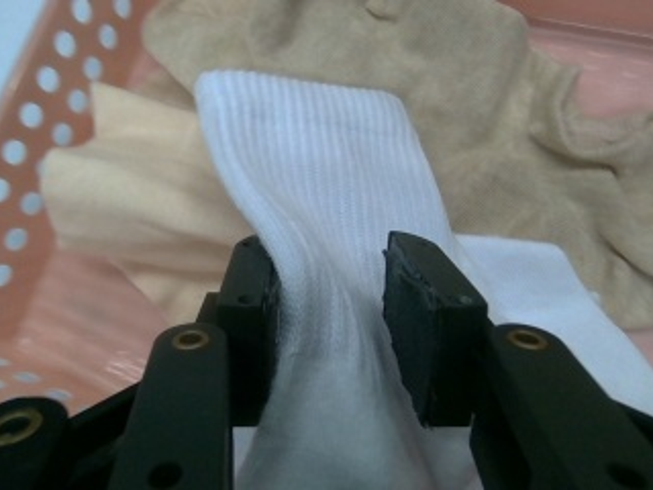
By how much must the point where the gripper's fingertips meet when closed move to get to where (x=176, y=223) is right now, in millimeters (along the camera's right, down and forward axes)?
(-45, -13, 14)

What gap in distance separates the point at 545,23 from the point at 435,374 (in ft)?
0.505

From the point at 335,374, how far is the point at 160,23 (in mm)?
158

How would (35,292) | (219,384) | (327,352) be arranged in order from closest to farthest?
(219,384), (327,352), (35,292)

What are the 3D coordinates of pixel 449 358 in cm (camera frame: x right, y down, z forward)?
(2.0, 1.9, 7.5)

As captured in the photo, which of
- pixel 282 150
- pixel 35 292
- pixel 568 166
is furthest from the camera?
pixel 35 292

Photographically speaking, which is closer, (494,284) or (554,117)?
(494,284)

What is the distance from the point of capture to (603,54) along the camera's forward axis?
16.6 cm

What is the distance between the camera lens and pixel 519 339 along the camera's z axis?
72 millimetres

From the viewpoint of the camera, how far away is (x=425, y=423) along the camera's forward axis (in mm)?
78

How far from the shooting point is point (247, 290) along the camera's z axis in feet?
0.258

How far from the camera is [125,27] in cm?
18.2

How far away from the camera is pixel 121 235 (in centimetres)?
13.4

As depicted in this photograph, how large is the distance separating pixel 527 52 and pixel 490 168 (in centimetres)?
4.4

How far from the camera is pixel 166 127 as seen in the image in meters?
0.157

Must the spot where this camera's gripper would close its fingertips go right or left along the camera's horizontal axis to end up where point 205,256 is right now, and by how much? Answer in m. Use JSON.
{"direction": "left", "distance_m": 0.041}

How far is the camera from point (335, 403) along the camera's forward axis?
87mm

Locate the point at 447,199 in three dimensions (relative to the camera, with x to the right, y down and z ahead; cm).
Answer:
(4.2, -1.6, 15.9)

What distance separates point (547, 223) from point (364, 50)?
3.44 inches

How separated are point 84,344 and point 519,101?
0.189 meters

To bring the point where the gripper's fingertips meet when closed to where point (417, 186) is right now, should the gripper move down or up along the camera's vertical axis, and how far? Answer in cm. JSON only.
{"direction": "up", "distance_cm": 2.3}

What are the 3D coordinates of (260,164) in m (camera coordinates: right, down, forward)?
(-0.016, -0.019, 0.106)

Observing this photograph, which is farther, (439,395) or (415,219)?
(415,219)

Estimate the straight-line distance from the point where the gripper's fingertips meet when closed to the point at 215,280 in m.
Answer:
0.067

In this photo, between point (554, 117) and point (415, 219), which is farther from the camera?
point (554, 117)

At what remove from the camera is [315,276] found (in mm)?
92

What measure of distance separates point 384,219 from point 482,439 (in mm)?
58
